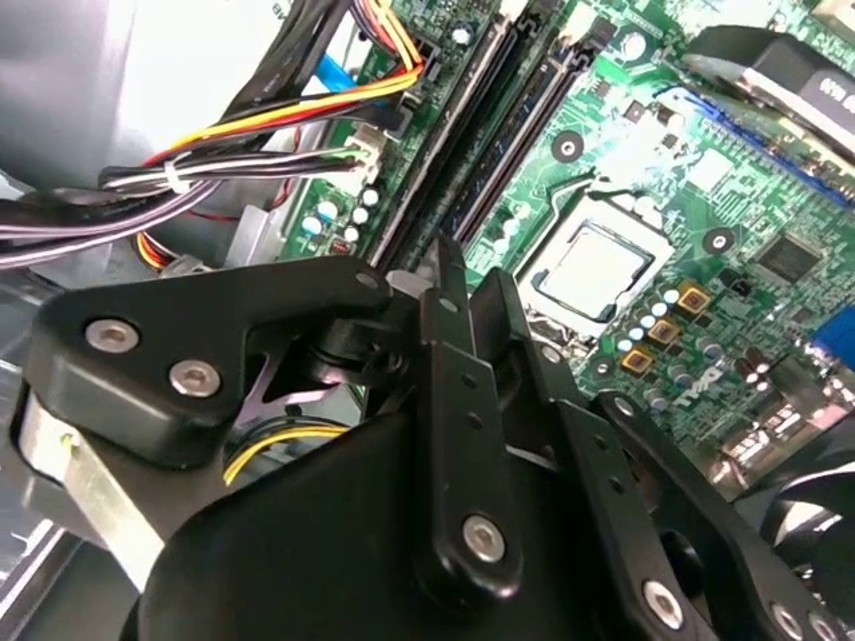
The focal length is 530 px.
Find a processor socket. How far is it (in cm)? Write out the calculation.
Pixel: (601, 257)
Edges: (552, 318), (634, 215)
Span in the image = sqrt((634 - 552)^2 + (318 - 215)^2) = 132 px
True span ≈ 5.4 cm
Distance = focal length * true span / span in the image = 530 * 5.4 / 132 = 21.7 cm
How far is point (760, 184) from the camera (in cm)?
20.1
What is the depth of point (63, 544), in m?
0.188
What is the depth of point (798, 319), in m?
0.230
